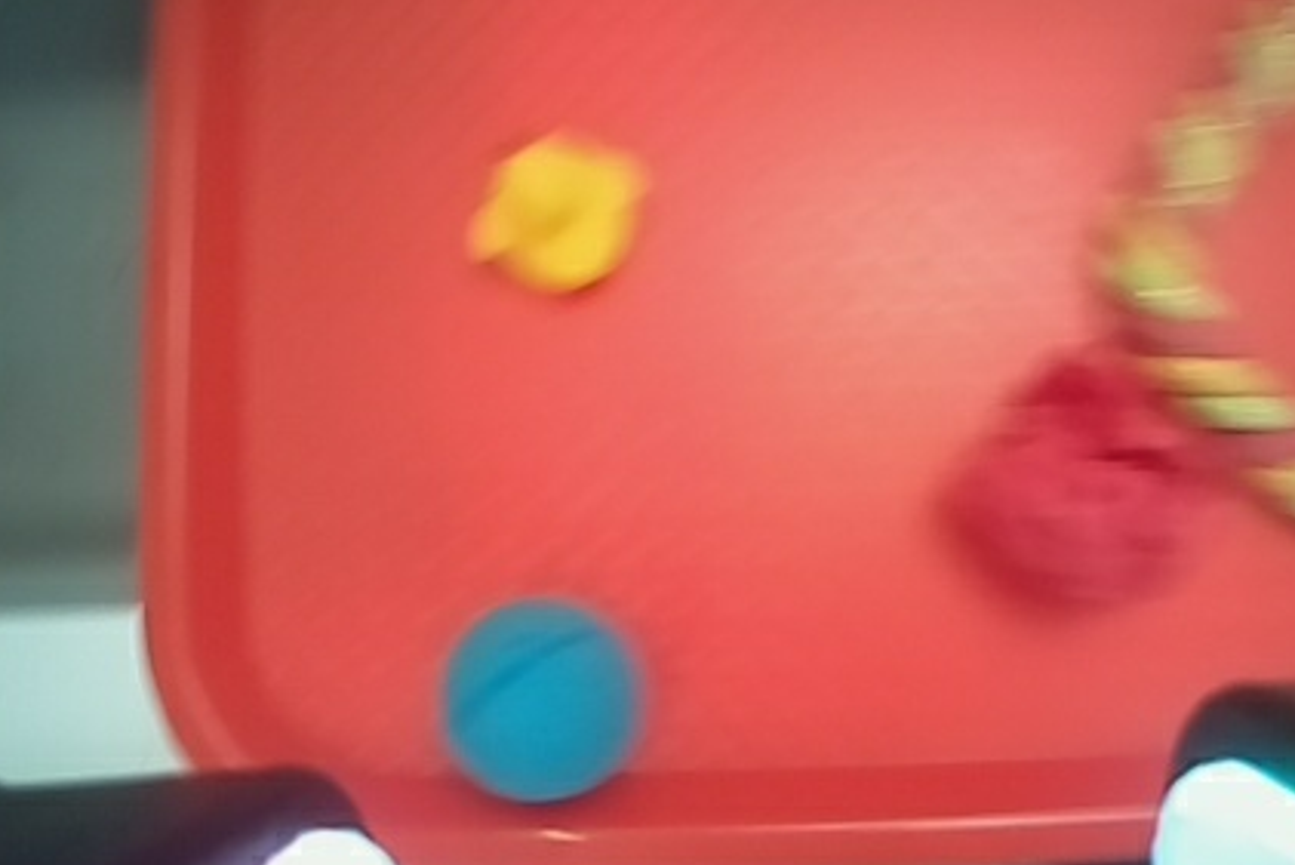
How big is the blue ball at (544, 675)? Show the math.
Real span: about 3.9 cm
Edges: (544, 601), (544, 801)
Span in the image = 801 - 601 = 200 px
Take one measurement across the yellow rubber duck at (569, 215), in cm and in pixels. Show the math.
Real span: about 3.2 cm
Edges: (494, 180), (630, 244)
Span in the image = sqrt((630 - 494)^2 + (244 - 180)^2) = 150 px
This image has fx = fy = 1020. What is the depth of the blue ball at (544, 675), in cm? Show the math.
Distance = focal length * real span / span in the image = 1020 * 3.9 / 200 = 19.9 cm
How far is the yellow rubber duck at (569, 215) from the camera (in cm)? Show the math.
Distance = focal length * real span / span in the image = 1020 * 3.2 / 150 = 21.8 cm
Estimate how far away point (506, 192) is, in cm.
21.8
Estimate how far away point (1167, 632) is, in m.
0.229
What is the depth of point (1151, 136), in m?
0.239
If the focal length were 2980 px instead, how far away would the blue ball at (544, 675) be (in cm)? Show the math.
Distance = focal length * real span / span in the image = 2980 * 3.9 / 200 = 58.1 cm
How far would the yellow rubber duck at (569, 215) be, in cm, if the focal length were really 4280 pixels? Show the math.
Distance = focal length * real span / span in the image = 4280 * 3.2 / 150 = 91.3 cm
